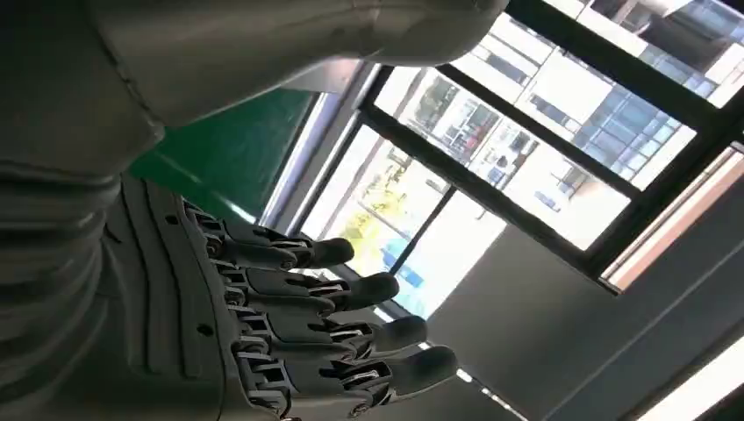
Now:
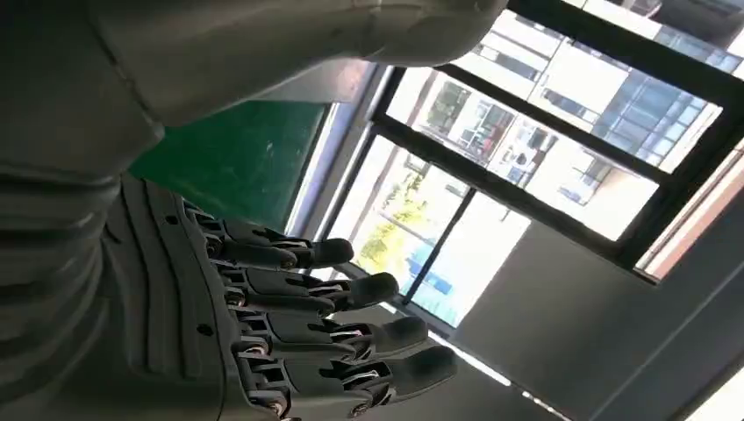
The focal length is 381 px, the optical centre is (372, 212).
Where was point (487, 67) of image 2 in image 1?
[478, 67]
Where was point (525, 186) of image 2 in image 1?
[503, 188]
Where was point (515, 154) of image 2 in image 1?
[496, 156]
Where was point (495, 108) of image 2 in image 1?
[481, 108]
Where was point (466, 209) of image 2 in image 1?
[444, 206]
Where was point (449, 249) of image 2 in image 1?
[425, 245]
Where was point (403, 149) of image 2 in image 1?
[387, 141]
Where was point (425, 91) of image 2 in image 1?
[415, 85]
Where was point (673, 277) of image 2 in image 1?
[634, 289]
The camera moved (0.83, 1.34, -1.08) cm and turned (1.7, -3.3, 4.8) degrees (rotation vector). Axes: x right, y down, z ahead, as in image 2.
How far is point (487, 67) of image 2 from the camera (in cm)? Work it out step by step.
Match in image 1: (478, 67)
Lens distortion: small
With the camera's turn undone = (478, 67) rotated by (-1.7, 3.3, -4.8) degrees = (488, 68)
Shift in x = 488 - 487 = 1 px, too small to triangulate
Depth ≈ 325.6 cm
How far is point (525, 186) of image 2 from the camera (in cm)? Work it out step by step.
Match in image 1: (503, 188)
Lens distortion: small
With the camera's turn undone = (503, 188) rotated by (-1.7, 3.3, -4.8) degrees = (526, 187)
Shift in x = 526 - 525 = 1 px, too small to triangulate
Depth ≈ 336.3 cm
